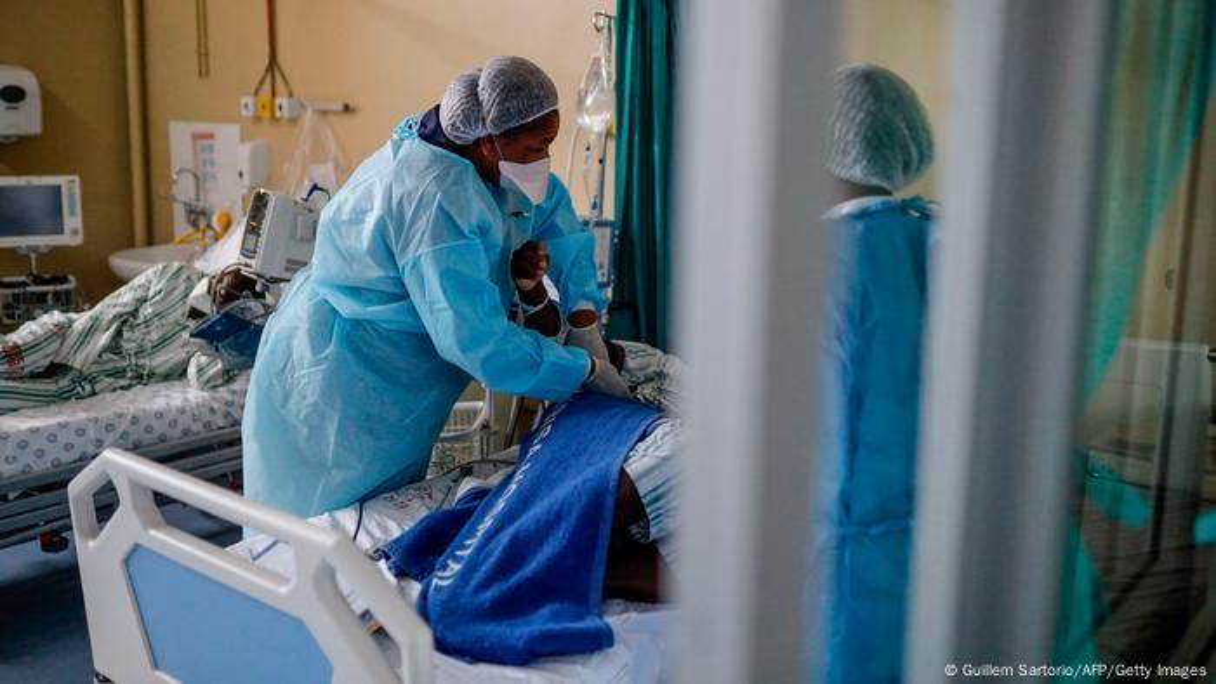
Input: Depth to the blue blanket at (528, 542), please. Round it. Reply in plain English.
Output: Looking through the camera, the blue blanket at (528, 542) is about 12 ft away.
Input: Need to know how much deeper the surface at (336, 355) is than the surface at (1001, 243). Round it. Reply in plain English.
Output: Measured from the camera, the surface at (336, 355) sits behind the surface at (1001, 243) by 5 ft.
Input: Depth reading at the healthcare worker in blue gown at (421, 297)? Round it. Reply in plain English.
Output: From where the picture was taken, the healthcare worker in blue gown at (421, 297) is about 13 ft away.
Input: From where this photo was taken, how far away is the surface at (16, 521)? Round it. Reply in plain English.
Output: The surface at (16, 521) has a depth from the camera of 16 ft.
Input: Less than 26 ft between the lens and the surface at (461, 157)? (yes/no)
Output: Yes
